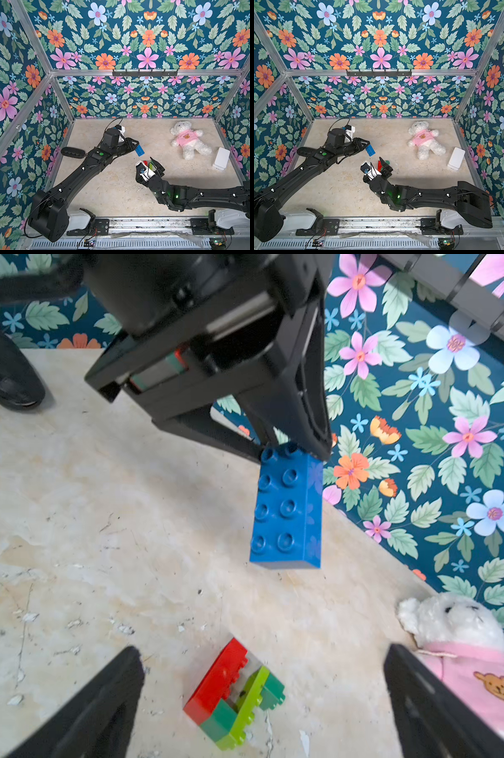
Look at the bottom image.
Before approaching the long blue lego brick at (289,507), the arm must first move 0.6 inches to the right and 0.8 inches up.
Only counting the approach direction, the long blue lego brick at (289,507) is forward of the fingertip plane by 2.5 inches.
